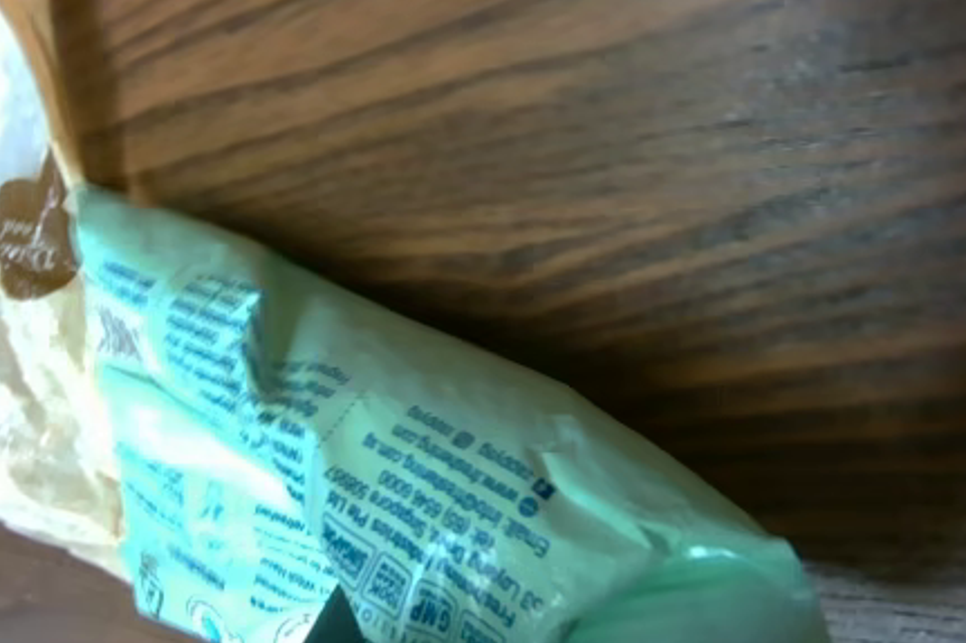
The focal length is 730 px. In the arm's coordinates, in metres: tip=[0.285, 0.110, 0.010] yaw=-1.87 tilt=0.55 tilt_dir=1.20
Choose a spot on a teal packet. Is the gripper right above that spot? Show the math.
Teal packet: pixel (355, 458)
Spot straight below the gripper: (527, 504)
Error right in the image ≈ -0.005 m
Error up in the image ≈ 0.024 m
Image right, in the arm's axes = (cos(yaw), sin(yaw)) = (cos(-1.87), sin(-1.87)) = (-0.295, -0.956)
Image up, in the arm's axes = (-sin(yaw), cos(yaw)) = (0.956, -0.295)
Move = error right * image right + error up * image up = -0.005 * (-0.295, -0.956) + 0.024 * (0.956, -0.295) = (0.024, -0.002) m
New position = tip + move = (0.285, 0.110) + (0.024, -0.002) = (0.309, 0.108) m
Distance to move = sqrt(0.024^2 + (-0.002)^2) = 0.024 m
Lined up (within 0.02 m)? 0.024 >= 0.02, so no
